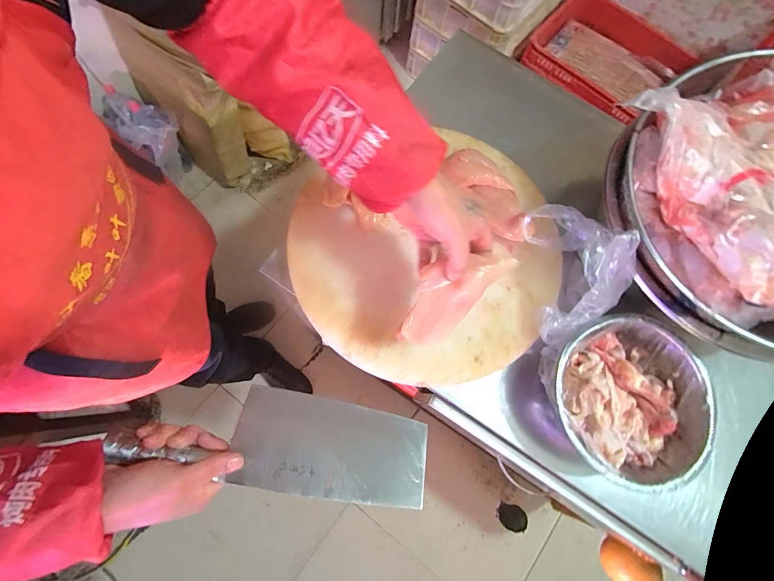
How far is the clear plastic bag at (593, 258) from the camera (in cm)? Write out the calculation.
Edges: (555, 204), (555, 346)
Physical size: about 18.6 cm
Size in pixels = 346 - 204 = 142 px
Focal length: about 350 px
Depth = focal length * physical size / size in pixels = 350 * 18.6 / 142 = 45.8 cm
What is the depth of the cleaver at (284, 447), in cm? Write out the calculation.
Edges: (108, 436), (424, 491)
Physical size: about 35.4 cm
Size in pixels = sqrt((424 - 108)^2 + (491 - 436)^2) = 321 px
Depth = focal length * physical size / size in pixels = 350 * 35.4 / 321 = 38.6 cm
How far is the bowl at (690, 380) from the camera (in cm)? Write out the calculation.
Edges: (633, 314), (633, 489)
Physical size: about 22.9 cm
Size in pixels = 489 - 314 = 175 px
Depth = focal length * physical size / size in pixels = 350 * 22.9 / 175 = 45.8 cm
